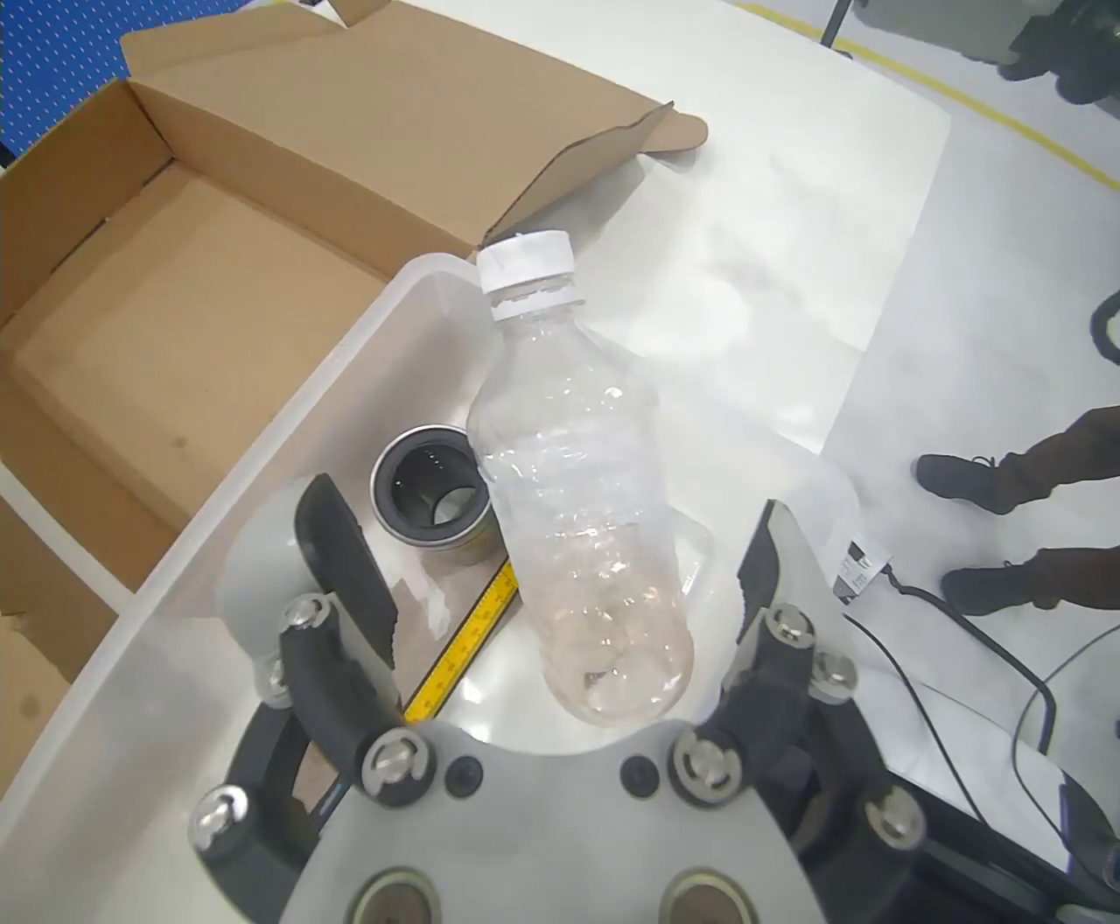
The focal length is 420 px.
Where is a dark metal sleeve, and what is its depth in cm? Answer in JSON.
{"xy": [428, 498], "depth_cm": 20.8}
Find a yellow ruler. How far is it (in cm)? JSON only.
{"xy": [465, 644], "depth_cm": 20.4}
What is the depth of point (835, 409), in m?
0.264
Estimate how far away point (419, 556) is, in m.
0.229
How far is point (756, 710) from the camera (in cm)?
6.9
